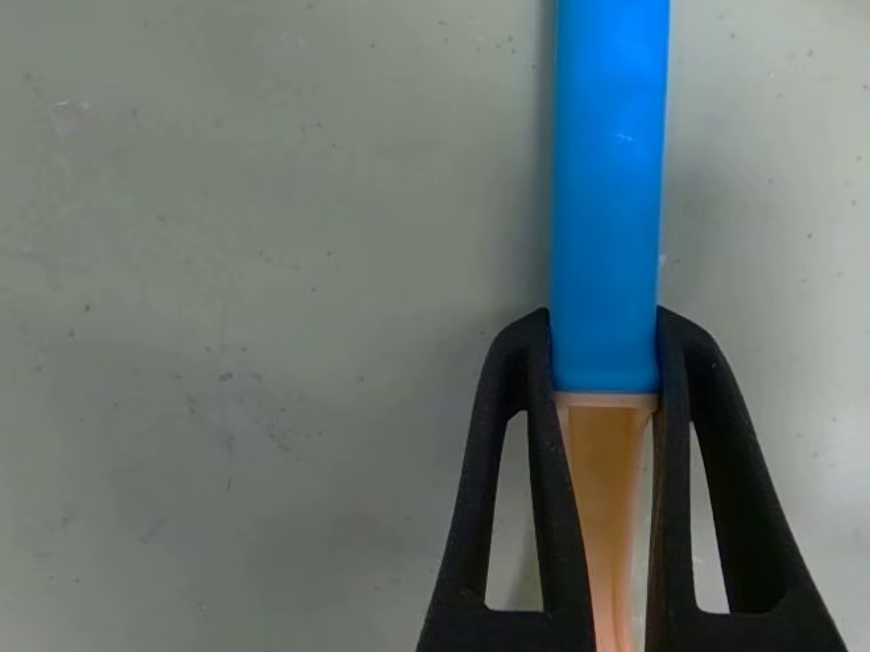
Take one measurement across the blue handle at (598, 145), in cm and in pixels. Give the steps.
Physical size ≈ 1.3 cm
Edge pixels: (552, 144), (661, 147)
Size in pixels = √((661 - 552)² + (147 - 144)²) = 109 px
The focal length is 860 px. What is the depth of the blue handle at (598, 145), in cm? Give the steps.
Distance from the camera = focal length · physical size / size in pixels = 860 · 1.3 / 109 = 10.3 cm
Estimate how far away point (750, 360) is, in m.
0.12
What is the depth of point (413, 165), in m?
0.10
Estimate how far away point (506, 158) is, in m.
0.11
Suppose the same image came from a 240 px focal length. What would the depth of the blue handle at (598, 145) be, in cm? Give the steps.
Distance from the camera = focal length · physical size / size in pixels = 240 · 1.3 / 109 = 2.9 cm
